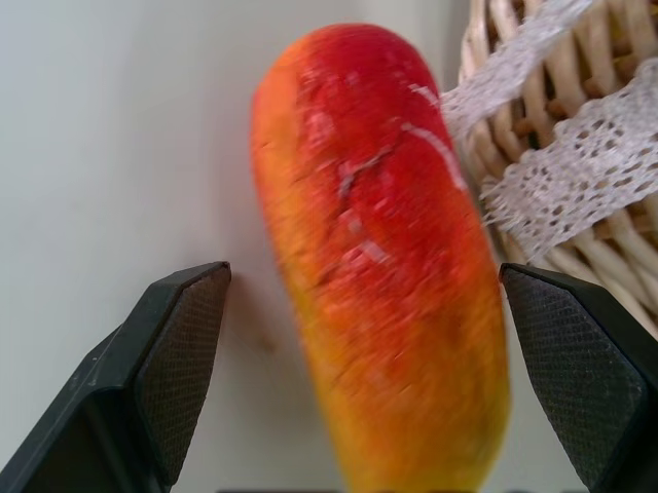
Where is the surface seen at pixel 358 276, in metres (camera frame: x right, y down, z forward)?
(0.005, 0.005, 0.075)

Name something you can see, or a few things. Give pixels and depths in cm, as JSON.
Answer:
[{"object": "mango", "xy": [380, 258], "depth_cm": 7.5}]

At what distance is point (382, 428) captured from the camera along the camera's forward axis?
2.88 inches

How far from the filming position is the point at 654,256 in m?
0.11

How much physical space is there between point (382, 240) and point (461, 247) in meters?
0.02

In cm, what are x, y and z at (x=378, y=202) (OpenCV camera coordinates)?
(0.9, -0.9, 7.7)

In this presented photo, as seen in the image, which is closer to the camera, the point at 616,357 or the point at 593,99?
the point at 616,357

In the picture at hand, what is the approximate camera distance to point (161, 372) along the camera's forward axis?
0.06 metres

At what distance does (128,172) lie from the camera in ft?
0.32

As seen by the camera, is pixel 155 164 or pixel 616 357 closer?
pixel 616 357

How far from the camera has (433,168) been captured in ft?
0.28

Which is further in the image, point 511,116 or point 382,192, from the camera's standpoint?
point 511,116

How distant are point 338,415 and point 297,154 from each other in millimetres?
50

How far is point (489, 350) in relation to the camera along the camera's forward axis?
3.23 inches

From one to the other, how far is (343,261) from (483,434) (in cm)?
4.5

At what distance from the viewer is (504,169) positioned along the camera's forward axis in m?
0.12

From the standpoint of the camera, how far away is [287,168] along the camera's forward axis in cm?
7.9

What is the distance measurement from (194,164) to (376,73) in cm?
5.0
